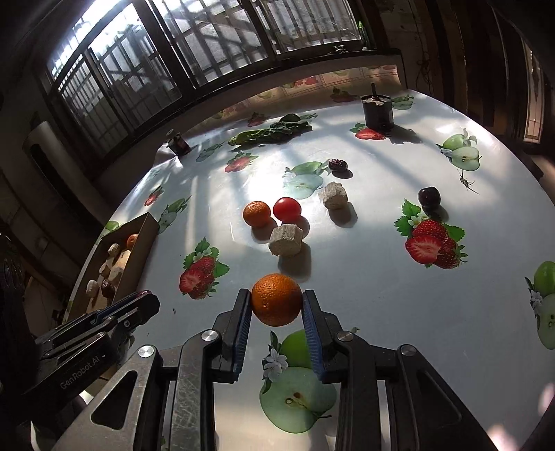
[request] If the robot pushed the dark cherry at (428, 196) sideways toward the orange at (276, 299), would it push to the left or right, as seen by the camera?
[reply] left
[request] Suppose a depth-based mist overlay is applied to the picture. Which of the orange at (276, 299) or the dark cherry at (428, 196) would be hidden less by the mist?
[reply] the orange
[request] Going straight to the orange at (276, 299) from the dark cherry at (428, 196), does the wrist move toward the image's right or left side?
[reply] left
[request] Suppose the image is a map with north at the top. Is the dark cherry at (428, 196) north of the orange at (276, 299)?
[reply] yes
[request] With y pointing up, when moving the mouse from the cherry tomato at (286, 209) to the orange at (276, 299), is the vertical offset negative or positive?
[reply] negative
